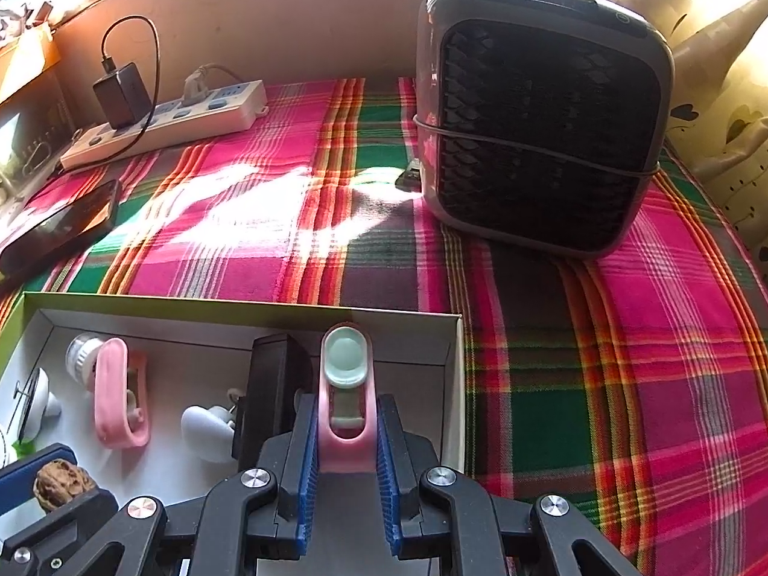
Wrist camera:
Input: After releasing the small heater at <544, 86>, which way in the camera image should the wrist move to get to the pink clip-like gadget at <346, 380>, right or left?
Output: left
Input: A pointer held at the pink clip-like gadget at <346, 380> should indicate the small heater at <544, 86>. Which way in the image does it aim horizontally, left or right?
Output: right
